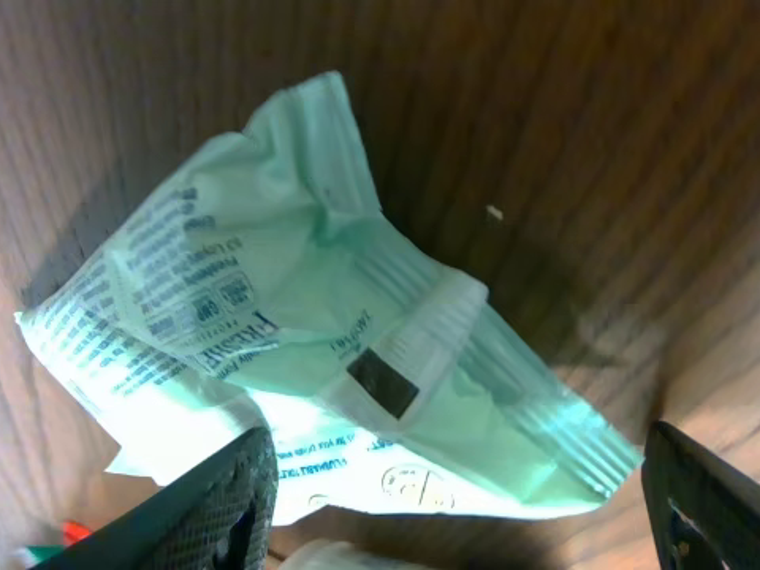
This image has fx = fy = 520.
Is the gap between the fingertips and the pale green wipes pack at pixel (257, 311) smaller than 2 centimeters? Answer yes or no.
No.

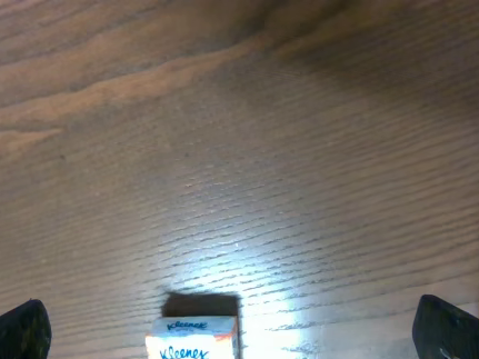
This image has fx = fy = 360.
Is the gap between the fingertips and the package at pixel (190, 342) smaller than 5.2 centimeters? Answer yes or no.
No.

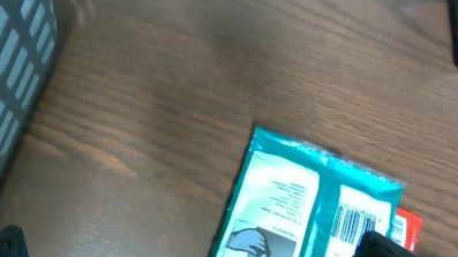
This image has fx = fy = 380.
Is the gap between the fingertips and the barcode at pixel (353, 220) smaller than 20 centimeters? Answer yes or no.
No.

